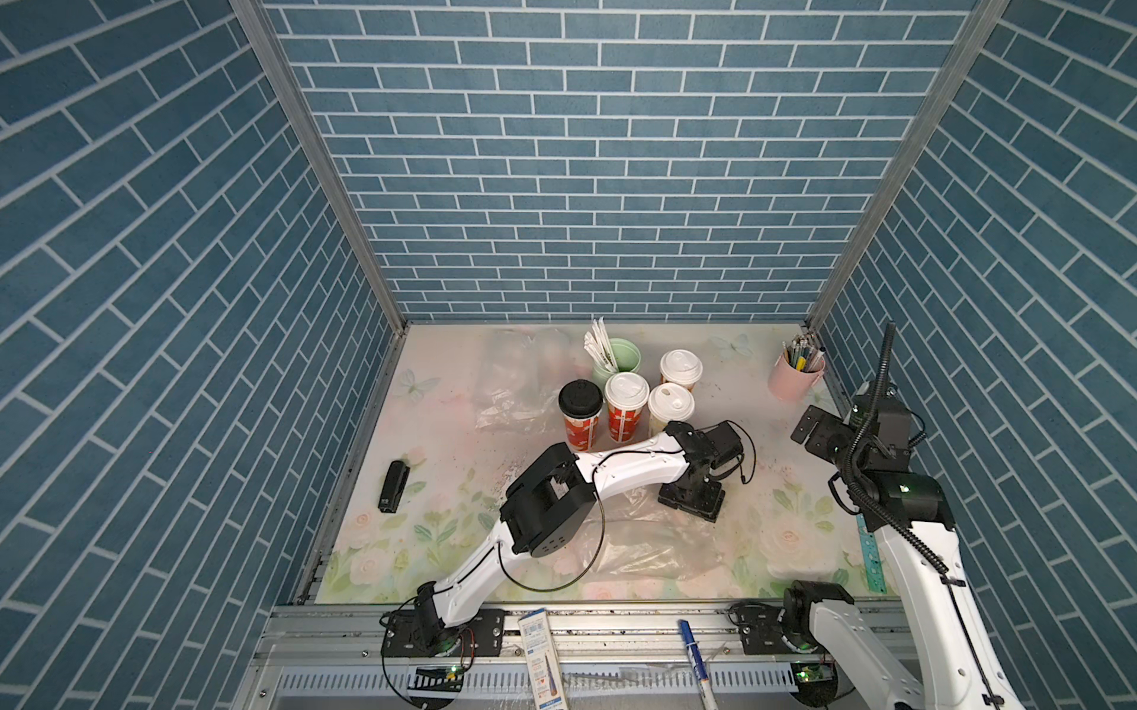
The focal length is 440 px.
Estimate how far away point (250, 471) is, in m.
0.720
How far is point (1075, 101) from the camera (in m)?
0.602
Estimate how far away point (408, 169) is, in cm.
93.2
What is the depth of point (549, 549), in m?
0.562
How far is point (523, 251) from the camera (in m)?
1.090
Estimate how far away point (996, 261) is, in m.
0.712
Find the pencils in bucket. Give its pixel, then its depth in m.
(806, 353), 0.966 m
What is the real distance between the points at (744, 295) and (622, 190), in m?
0.471
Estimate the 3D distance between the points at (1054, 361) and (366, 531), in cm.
119.1
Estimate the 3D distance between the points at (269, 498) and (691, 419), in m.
0.771
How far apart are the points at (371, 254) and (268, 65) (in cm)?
40.8
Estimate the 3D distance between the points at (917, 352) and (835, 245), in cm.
33.1
